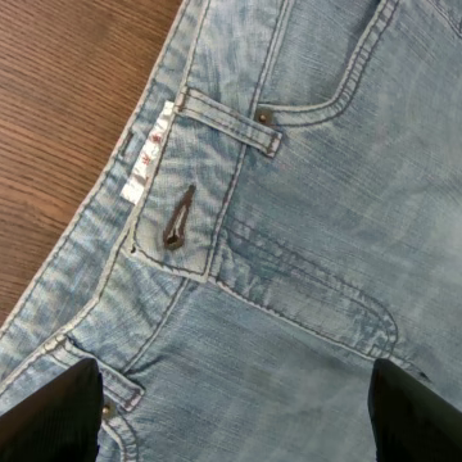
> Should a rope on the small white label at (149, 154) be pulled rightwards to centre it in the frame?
yes
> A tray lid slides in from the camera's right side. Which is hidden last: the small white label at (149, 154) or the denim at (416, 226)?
the small white label
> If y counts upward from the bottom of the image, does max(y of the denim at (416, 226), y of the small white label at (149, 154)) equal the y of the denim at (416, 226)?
no
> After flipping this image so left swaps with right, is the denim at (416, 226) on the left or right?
left
